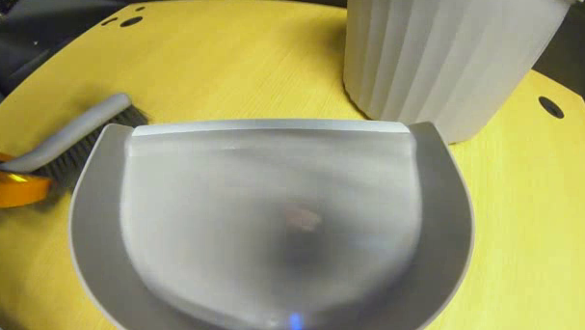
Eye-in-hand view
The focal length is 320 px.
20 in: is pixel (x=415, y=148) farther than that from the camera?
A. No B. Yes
A
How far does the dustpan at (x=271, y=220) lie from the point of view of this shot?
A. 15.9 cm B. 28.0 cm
A
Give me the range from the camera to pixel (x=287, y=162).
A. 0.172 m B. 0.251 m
A
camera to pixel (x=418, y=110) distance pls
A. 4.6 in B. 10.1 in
B
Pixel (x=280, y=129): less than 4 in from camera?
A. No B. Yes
A
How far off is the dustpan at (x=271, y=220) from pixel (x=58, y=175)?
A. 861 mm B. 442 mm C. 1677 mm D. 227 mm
D
